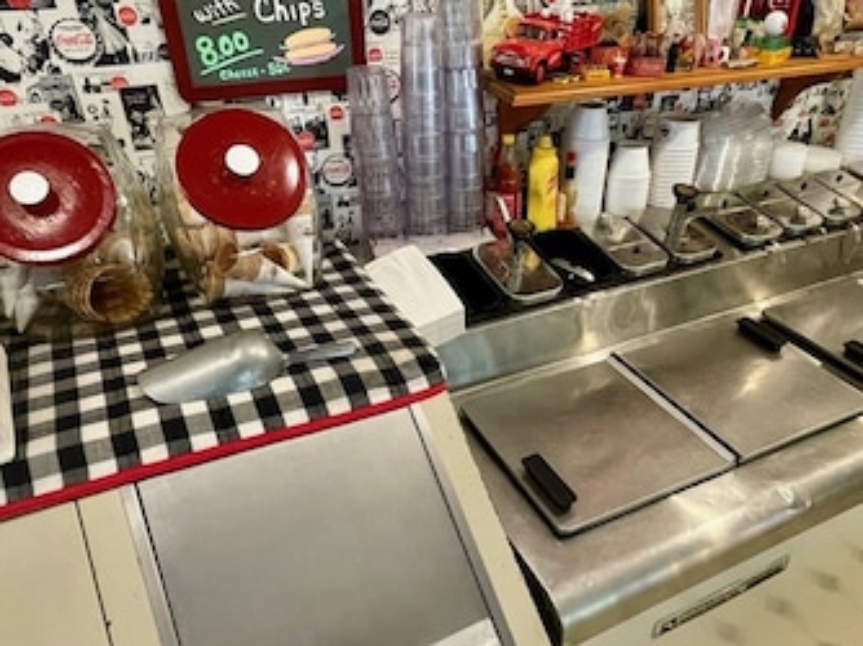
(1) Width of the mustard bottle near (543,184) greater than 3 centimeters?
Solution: yes
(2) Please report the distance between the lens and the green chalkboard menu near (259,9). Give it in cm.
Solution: 121
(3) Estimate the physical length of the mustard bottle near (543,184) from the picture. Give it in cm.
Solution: 17
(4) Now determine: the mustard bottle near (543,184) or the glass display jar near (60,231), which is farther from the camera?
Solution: mustard bottle
